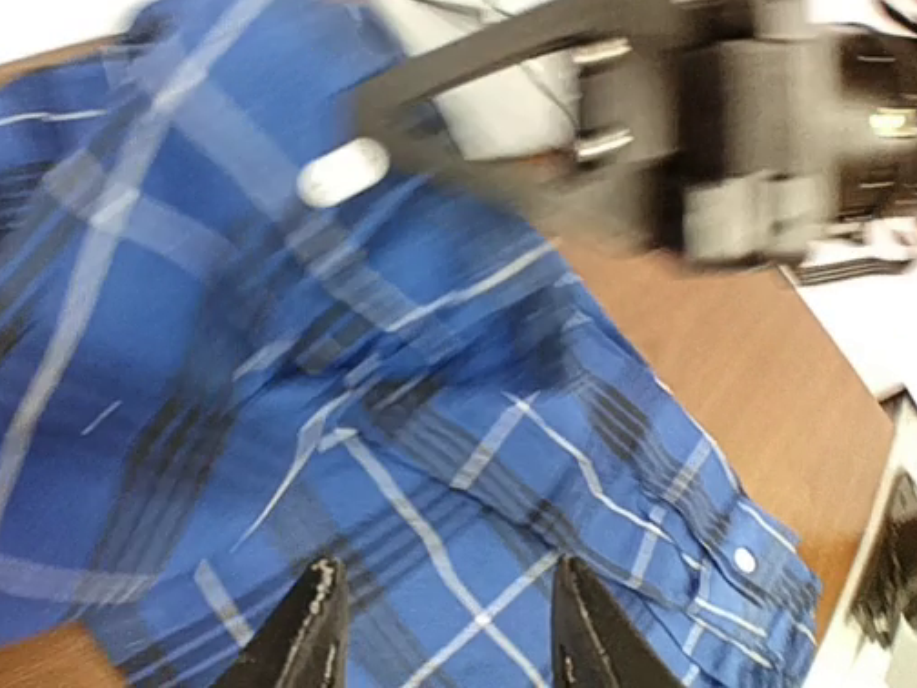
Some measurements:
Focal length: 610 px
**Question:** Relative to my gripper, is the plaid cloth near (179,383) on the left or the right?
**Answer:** left

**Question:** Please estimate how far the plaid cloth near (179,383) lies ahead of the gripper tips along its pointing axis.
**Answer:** approximately 76 mm

